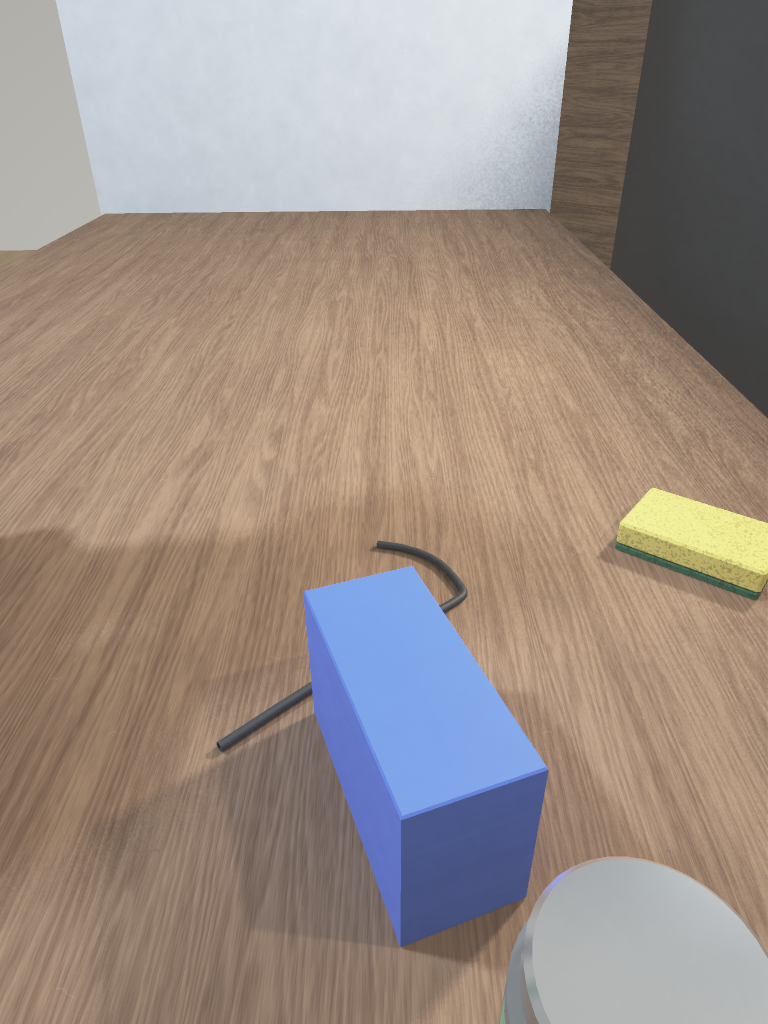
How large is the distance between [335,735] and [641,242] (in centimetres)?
167.0

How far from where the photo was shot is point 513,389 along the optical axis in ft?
2.735

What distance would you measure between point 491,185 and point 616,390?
3.968 ft

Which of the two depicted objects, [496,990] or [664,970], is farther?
[496,990]

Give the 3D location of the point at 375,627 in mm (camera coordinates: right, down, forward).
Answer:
(-4, 57, 347)

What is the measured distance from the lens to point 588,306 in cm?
111.1

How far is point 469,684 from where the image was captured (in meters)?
0.314

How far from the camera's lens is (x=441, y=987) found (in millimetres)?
296

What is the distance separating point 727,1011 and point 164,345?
965 mm

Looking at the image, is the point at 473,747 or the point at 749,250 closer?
the point at 473,747

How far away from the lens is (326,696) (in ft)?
1.202

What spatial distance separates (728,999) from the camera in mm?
166

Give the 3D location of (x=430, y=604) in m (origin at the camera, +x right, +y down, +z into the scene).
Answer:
(0.024, 0.047, 0.361)

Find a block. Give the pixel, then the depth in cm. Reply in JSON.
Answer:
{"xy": [422, 753], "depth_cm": 28.3}

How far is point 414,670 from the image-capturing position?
12.67 inches

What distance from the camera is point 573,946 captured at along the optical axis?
0.578ft

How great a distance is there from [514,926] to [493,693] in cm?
10.7

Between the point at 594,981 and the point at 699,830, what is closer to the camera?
the point at 594,981
